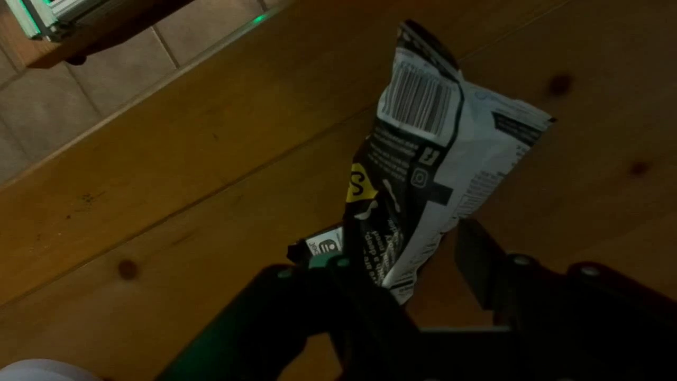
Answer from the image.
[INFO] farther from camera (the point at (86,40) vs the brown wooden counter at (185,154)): the point at (86,40)
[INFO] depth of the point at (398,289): 262mm
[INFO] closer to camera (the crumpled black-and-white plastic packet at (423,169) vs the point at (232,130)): the crumpled black-and-white plastic packet at (423,169)
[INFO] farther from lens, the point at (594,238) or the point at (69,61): the point at (69,61)
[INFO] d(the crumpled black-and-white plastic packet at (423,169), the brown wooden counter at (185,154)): 179mm
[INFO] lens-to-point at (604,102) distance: 240mm
